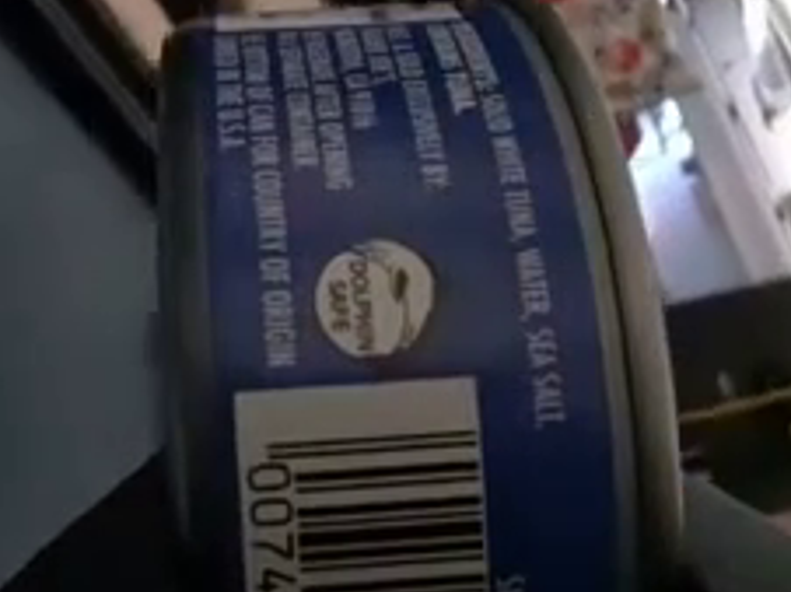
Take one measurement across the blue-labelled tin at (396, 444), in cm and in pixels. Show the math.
Actual size ≈ 3.5 cm
Edges: (173, 460), (673, 426)
Apparent size = √((673 - 173)² + (460 - 426)²) = 501 px
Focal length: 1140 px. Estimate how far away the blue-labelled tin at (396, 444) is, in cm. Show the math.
Depth = focal length · actual size / apparent size = 1140 · 3.5 / 501 = 8.0 cm
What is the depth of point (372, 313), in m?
0.08
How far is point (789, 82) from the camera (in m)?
4.34
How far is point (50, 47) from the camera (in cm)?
58.6
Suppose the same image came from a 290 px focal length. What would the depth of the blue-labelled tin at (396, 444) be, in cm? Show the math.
Depth = focal length · actual size / apparent size = 290 · 3.5 / 501 = 2.0 cm
